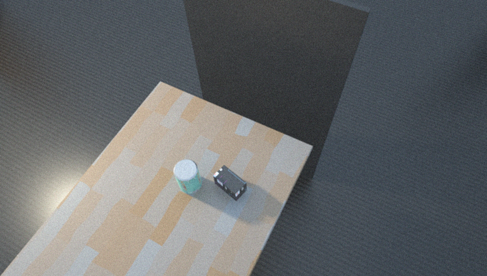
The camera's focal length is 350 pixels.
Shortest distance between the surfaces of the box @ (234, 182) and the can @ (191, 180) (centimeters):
4.2
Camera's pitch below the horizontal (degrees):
59
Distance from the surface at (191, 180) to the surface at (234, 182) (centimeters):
13.2
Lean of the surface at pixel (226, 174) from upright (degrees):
90
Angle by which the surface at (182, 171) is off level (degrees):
0
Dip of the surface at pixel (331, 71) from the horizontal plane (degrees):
90
